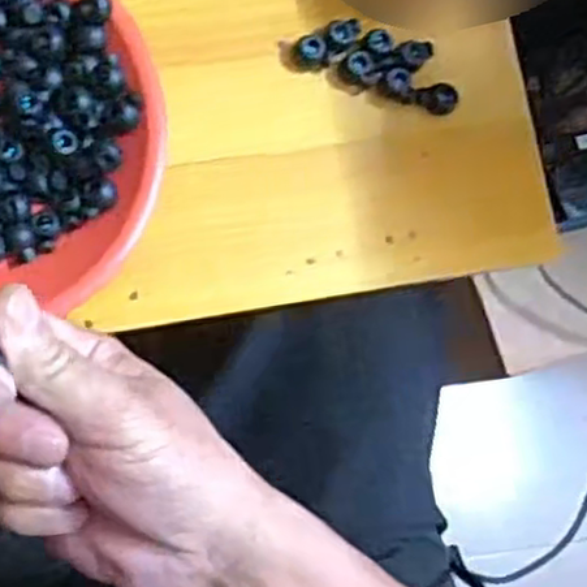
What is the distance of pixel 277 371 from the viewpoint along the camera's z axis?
1.538 ft

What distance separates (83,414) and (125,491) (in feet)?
0.095

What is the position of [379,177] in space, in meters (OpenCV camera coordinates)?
(0.040, -0.056, 0.462)

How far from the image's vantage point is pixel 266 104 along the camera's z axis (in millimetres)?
454

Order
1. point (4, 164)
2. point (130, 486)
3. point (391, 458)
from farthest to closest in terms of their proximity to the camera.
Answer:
point (391, 458) → point (4, 164) → point (130, 486)

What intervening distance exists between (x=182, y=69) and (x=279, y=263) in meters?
0.106

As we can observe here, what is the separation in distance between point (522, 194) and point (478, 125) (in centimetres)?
4.1

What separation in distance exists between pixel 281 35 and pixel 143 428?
0.814 feet

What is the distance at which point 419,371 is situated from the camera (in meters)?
0.502

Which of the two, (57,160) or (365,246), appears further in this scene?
(365,246)

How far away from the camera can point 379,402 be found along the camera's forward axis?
0.483 m

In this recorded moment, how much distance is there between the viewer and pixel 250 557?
31.3cm

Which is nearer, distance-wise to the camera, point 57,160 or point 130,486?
point 130,486

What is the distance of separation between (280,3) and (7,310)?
0.846 feet

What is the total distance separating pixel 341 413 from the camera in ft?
1.558

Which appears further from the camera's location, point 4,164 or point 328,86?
point 328,86

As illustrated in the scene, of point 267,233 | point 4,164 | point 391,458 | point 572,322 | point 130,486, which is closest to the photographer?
point 130,486

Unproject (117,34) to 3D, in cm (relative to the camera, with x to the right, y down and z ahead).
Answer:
(-8.1, -11.8, 41.4)

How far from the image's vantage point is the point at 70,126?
0.406 meters

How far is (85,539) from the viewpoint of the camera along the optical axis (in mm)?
311

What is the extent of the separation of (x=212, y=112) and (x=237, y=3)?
60mm

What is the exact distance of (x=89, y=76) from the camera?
1.351 ft

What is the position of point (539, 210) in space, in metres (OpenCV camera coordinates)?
(0.120, -0.040, 0.487)
